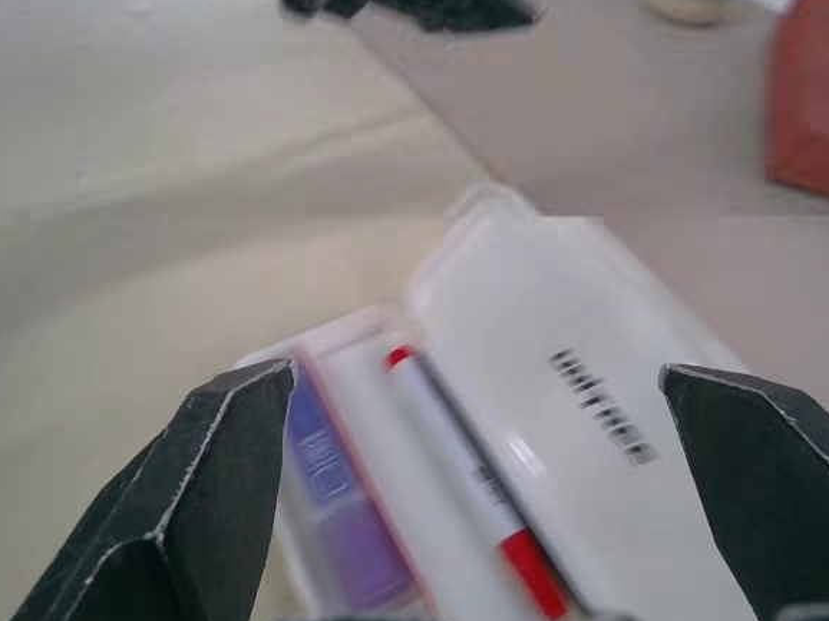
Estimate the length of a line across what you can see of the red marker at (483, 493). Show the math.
Actual size ≈ 12.8 cm
Endpoints: (391, 351), (562, 615)
Apparent size = √((562 − 391)² + (615 − 351)²) = 315 px
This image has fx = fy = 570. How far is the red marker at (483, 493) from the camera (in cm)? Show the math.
Distance from the camera = focal length × actual size ÷ apparent size = 570 × 12.8 ÷ 315 = 23.2 cm
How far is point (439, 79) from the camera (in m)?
0.426
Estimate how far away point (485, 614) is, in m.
0.206
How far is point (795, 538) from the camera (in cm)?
6.9
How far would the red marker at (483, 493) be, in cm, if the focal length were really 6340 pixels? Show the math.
Distance from the camera = focal length × actual size ÷ apparent size = 6340 × 12.8 ÷ 315 = 257.6 cm
